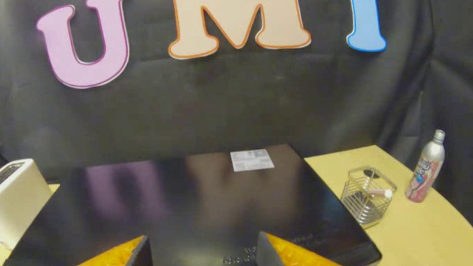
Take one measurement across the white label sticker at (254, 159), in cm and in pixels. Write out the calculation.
Real span ~ 4.7 cm
Edges: (231, 162), (270, 158)
Span in pixels = sqrt((270 - 231)**2 + (162 - 158)**2) = 39 px
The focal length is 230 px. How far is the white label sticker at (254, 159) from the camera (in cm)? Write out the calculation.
Distance from the camera = focal length * real span / span in pixels = 230 * 4.7 / 39 = 27.7 cm
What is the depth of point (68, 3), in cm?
38.8
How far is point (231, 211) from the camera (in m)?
0.190
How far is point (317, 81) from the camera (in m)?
0.531
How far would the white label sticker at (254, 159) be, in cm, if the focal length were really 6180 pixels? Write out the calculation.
Distance from the camera = focal length * real span / span in pixels = 6180 * 4.7 / 39 = 744.8 cm
